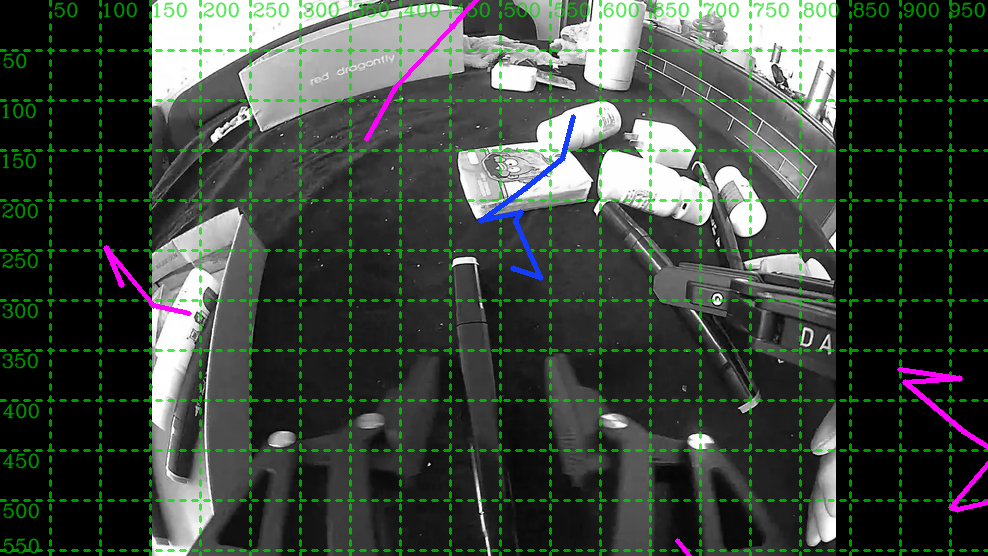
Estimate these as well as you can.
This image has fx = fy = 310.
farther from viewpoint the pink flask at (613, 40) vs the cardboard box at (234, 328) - The pink flask
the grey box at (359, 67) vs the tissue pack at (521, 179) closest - The tissue pack
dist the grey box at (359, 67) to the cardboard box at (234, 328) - 32.3 centimeters
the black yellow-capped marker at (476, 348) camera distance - 11.3 centimeters
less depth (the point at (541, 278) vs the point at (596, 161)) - The point at (541, 278)
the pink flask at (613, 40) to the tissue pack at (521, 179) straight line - 29.0 centimeters
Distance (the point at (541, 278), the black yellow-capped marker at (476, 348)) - 5.5 centimeters
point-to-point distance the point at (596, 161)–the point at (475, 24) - 130.3 centimeters
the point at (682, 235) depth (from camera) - 17.2 centimeters
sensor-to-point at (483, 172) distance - 17.2 centimeters
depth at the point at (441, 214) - 17.6 centimeters
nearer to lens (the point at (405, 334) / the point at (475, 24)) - The point at (405, 334)
